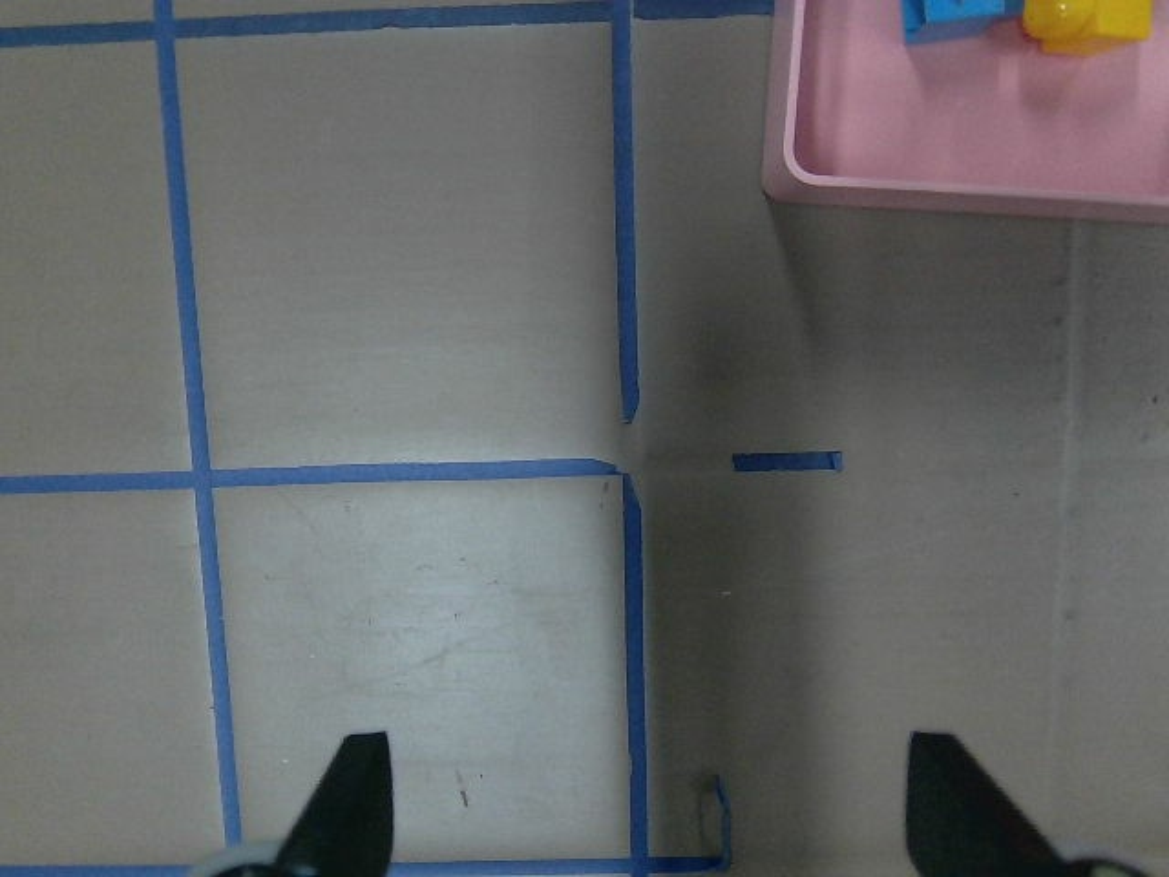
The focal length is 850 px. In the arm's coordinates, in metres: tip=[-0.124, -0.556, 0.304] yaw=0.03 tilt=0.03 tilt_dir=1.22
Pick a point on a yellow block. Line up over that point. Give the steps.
Yellow block: at (1105, 26)
Spot straight below the gripper: (610, 494)
Error right in the image ≈ 0.238 m
Error up in the image ≈ 0.229 m
Image right, in the arm's axes = (cos(yaw), sin(yaw)) = (cos(0.03), sin(0.03)) = (1.000, 0.030)
Image up, in the arm's axes = (-sin(yaw), cos(yaw)) = (-0.030, 1.000)
Move = error right · image right + error up · image up = 0.238 · (1.000, 0.030) + 0.229 · (-0.030, 1.000) = (0.231, 0.236) m
Goal = tip + move = (-0.124, -0.556) + (0.231, 0.236) = (0.107, -0.320) m
Distance to move = √(0.231² + 0.236²) = 0.330 m
Lined up to begin with (within 0.02 m)? 0.330 ≥ 0.02, so no
